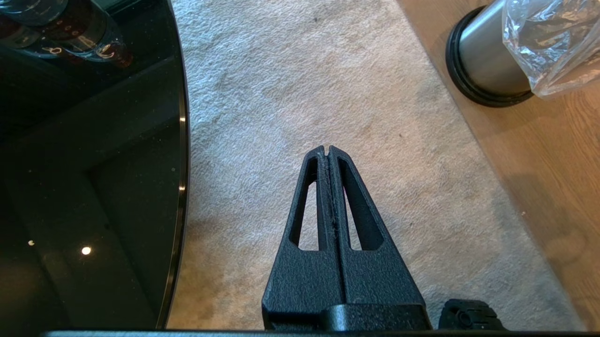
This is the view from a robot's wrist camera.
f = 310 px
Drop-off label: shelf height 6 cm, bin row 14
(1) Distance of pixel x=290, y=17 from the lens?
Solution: 678 millimeters, roughly.
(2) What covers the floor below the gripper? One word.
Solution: Carpet
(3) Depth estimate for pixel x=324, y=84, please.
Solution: 669 millimeters.
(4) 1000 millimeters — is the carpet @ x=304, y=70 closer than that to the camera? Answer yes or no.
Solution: Yes.
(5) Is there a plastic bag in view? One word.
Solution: Yes
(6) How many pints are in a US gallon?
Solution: There are 8 pints in a US gallon.
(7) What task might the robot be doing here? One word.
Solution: Unclear
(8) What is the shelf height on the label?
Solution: 6 cm
